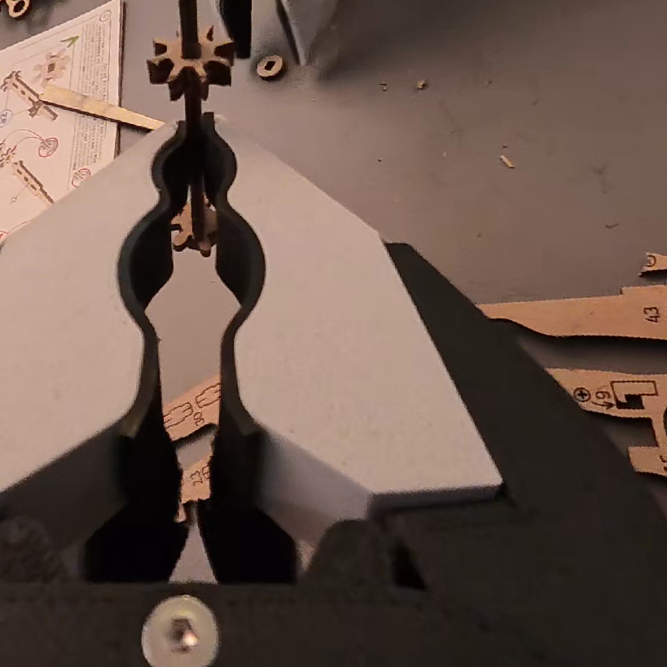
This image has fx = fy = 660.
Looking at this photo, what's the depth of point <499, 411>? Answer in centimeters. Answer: 8.0 cm from the camera.
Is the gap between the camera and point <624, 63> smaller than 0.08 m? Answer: Nope
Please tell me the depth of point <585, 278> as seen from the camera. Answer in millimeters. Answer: Estimated at 177 mm.
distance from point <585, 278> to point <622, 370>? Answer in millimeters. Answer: Estimated: 23 mm.
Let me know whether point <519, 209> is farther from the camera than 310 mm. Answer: Nope
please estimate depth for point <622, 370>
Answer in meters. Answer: Roughly 0.169 m from the viewpoint.
